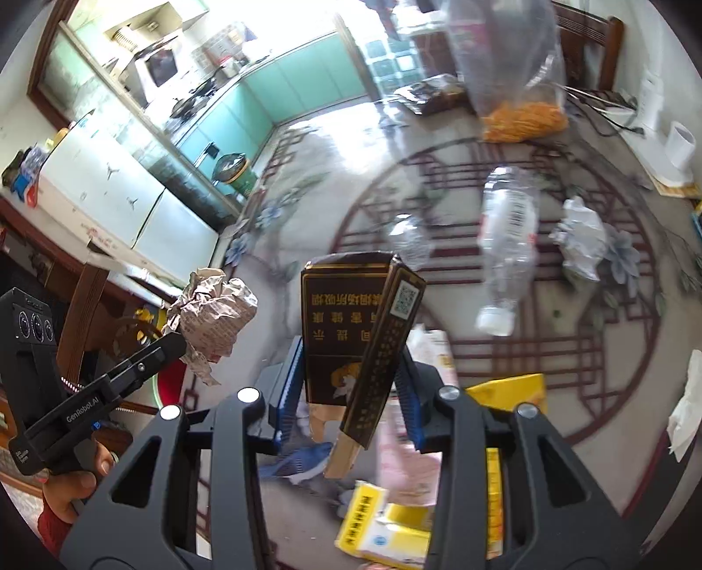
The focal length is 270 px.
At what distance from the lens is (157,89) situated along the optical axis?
1522mm

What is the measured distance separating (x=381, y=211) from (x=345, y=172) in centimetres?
12.1

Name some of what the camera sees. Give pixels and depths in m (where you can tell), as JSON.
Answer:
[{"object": "clear plastic bottle", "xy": [509, 236]}, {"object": "dark brown cigarette carton", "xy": [338, 316], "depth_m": 0.105}, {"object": "white crumpled wad", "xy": [578, 236], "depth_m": 0.184}, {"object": "paper ball", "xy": [215, 307], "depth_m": 0.172}]

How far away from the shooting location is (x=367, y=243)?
13.19 inches

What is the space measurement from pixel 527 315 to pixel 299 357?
223 millimetres

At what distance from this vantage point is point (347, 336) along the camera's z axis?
10.3cm

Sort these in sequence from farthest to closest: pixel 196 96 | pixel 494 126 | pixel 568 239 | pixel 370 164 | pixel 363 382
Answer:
pixel 196 96 → pixel 370 164 → pixel 494 126 → pixel 568 239 → pixel 363 382

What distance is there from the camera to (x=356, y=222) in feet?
1.176

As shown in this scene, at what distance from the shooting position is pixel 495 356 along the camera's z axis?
21.4cm

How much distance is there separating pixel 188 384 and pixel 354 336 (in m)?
0.384

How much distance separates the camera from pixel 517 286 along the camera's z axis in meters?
0.200

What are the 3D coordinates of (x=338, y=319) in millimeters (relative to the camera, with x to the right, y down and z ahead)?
(-4, 18, 104)

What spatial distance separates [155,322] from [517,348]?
83.62 inches

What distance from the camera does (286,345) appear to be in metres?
0.310

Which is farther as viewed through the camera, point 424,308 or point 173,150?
point 173,150

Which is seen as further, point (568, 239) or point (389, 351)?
point (568, 239)

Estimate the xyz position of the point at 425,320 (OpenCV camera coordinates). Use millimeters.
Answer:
(76, 45, 260)

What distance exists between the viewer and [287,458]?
240mm
